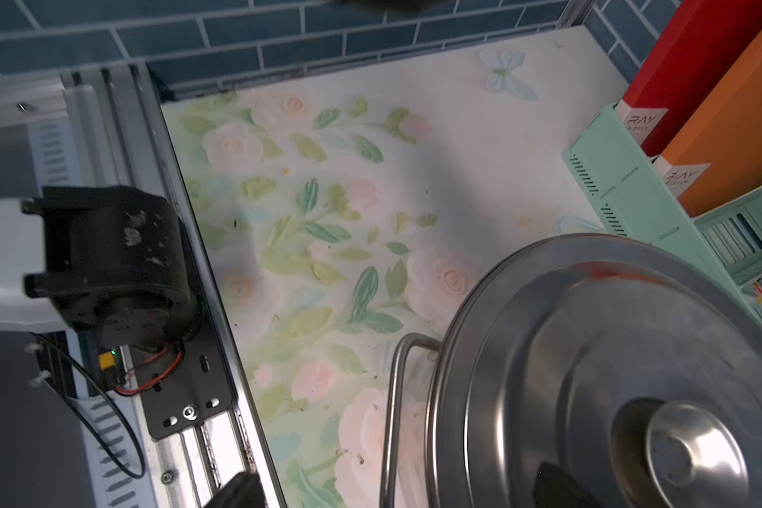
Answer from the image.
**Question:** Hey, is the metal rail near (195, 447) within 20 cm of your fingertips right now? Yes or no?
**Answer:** no

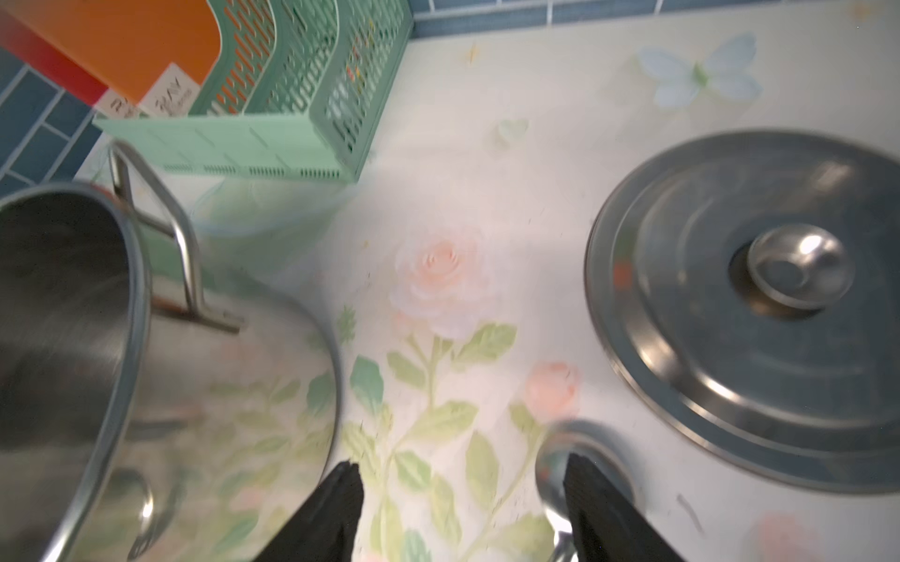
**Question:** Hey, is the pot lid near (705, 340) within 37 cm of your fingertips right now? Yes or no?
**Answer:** yes

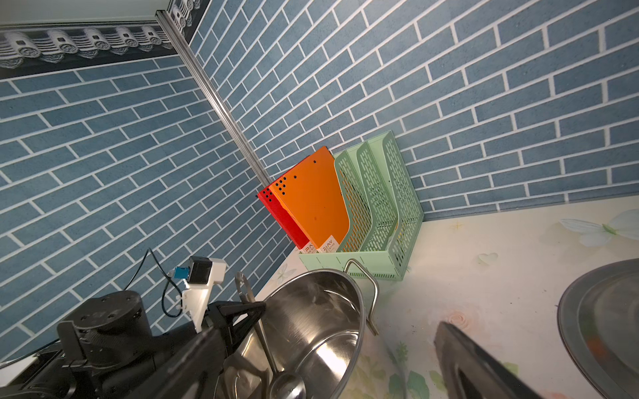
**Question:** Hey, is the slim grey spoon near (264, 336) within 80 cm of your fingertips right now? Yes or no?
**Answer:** yes

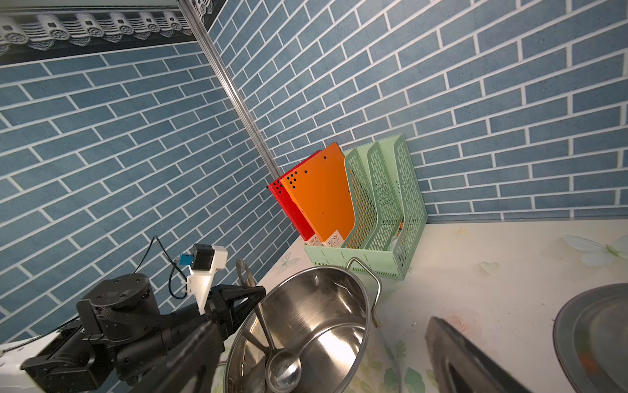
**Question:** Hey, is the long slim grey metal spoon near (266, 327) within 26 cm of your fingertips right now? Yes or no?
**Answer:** no

